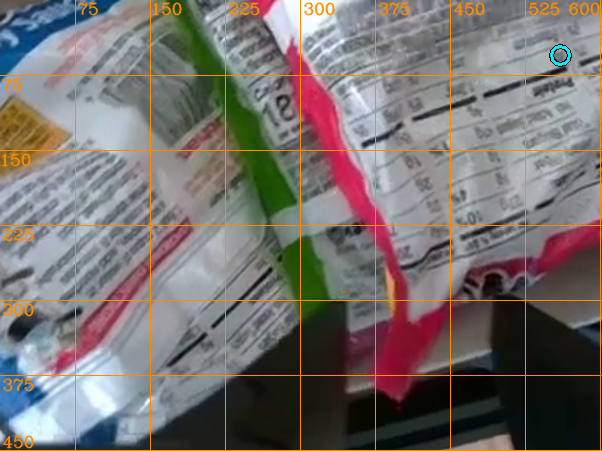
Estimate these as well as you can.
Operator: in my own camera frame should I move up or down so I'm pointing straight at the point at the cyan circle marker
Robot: up
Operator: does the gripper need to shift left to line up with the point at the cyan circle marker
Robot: nope
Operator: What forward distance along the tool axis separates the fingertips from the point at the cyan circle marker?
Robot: approximately 24 millimeters
